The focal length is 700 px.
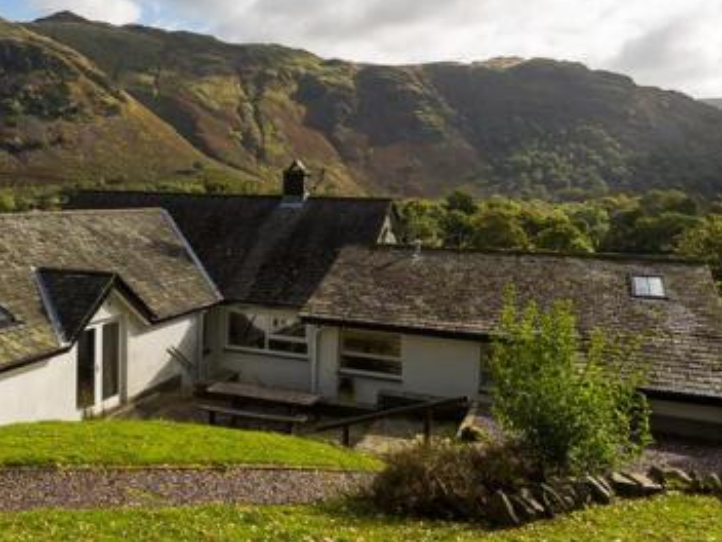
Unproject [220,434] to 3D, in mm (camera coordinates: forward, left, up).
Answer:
(15600, 3193, -3655)

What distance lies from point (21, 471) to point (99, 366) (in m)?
8.49

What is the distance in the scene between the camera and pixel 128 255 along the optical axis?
80.7ft

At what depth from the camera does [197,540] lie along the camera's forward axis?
912 centimetres

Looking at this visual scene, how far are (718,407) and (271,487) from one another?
40.0 feet

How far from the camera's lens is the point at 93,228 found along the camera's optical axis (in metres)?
24.5

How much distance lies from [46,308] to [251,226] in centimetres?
1097

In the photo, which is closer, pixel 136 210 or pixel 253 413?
pixel 253 413

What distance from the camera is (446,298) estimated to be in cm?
2249

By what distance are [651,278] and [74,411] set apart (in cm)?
1774

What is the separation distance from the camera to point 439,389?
71.1 feet

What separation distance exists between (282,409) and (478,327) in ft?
21.2

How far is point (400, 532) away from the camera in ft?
33.3

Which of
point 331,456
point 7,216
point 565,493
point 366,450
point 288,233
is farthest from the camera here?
point 288,233

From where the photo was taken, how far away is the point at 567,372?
1175 cm

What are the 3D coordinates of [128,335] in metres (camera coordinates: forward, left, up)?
(21.03, 7.21, -1.99)

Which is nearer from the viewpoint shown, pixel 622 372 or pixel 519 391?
pixel 519 391

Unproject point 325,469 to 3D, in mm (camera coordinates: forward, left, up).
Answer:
(13496, 731, -3770)

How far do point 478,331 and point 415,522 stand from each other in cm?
1078

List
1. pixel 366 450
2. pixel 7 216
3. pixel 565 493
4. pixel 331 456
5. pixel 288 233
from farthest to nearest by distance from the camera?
pixel 288 233, pixel 7 216, pixel 366 450, pixel 331 456, pixel 565 493

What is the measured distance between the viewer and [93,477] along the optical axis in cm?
1182

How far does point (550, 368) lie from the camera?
1178cm

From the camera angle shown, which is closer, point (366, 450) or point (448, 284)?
point (366, 450)
